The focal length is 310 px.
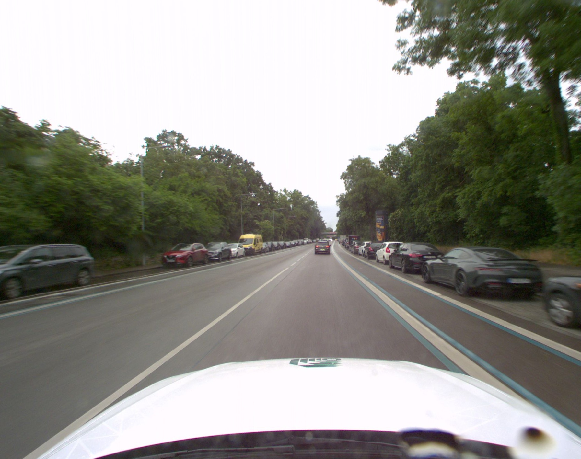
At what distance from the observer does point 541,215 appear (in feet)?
56.3

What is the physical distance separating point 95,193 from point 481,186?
21.7 metres

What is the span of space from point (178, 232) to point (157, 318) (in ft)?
82.7

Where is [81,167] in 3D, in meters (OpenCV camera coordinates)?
(-11.82, -3.47, 18.87)

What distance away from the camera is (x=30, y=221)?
14.2 m

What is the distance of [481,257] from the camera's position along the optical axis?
26.6 ft

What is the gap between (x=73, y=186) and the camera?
613 inches

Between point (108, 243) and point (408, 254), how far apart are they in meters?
19.4

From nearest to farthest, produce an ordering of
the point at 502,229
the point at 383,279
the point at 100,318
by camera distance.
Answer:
the point at 100,318 < the point at 383,279 < the point at 502,229

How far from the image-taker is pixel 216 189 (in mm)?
38453

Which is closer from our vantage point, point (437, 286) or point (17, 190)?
point (437, 286)

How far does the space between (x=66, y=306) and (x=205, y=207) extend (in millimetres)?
27285

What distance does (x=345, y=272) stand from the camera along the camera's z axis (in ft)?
49.0

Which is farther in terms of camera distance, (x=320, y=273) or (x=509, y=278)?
(x=320, y=273)

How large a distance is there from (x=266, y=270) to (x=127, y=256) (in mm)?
10811

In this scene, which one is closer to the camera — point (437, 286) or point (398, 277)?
point (437, 286)

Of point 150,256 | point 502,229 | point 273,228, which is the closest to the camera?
point 502,229

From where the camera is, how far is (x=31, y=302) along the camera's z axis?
9320 millimetres

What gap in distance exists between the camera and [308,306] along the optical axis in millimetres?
7195

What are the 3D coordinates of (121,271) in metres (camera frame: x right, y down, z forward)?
(-9.41, 2.37, 18.25)

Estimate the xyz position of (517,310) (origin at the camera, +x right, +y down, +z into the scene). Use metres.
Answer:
(4.91, 1.73, 6.41)

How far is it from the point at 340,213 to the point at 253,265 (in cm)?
5121

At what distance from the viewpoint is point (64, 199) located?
1569cm
